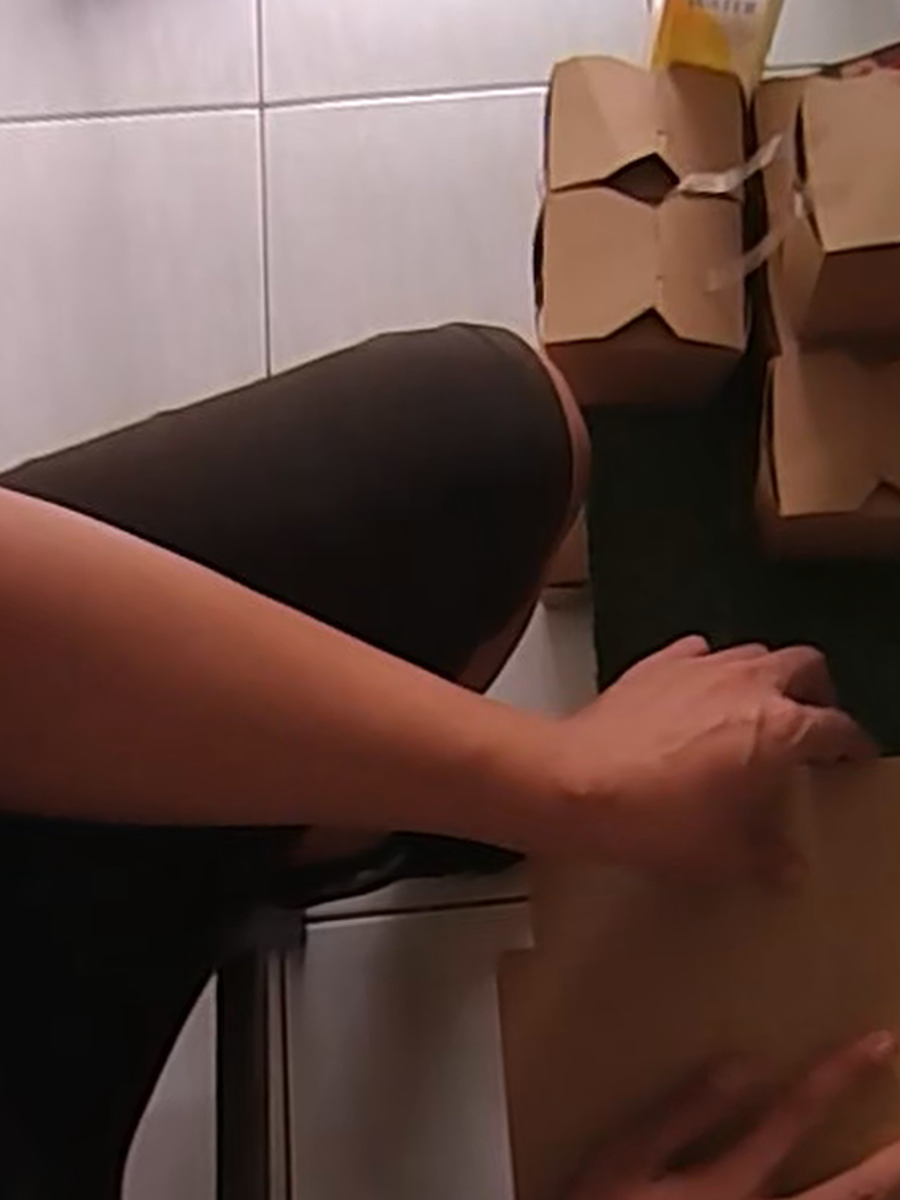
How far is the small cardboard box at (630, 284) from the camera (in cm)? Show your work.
Edge pixels: (609, 188), (609, 407)
Actual size ≈ 10.9 cm
Apparent size = 407 - 188 = 219 px
Focal length ≈ 1230 px
Distance from the camera = focal length · actual size / apparent size = 1230 · 10.9 / 219 = 61.2 cm
